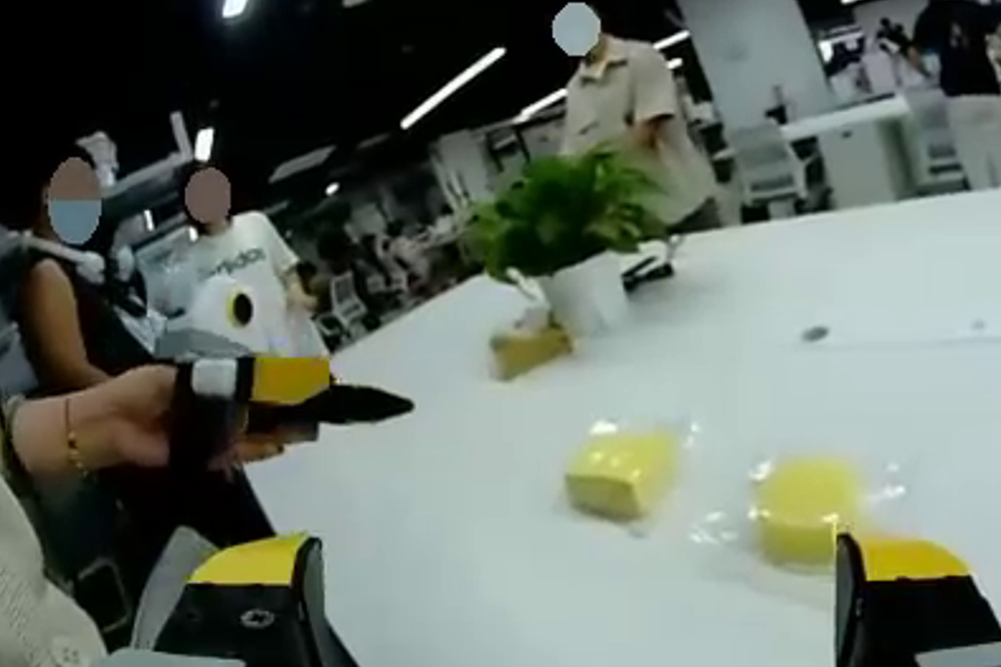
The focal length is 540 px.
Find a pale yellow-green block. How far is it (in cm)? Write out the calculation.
Pixel: (619, 470)
Edge pixels: (566, 475), (675, 475)
Size in the image = 675 − 566 = 109 px
Real size ≈ 9.9 cm
Distance = focal length × real size ÷ size in the image = 540 × 9.9 ÷ 109 = 49.0 cm
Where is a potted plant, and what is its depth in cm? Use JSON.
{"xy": [558, 229], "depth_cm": 85.4}
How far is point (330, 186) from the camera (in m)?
5.50
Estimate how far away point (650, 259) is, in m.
1.25
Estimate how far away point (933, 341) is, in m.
0.49
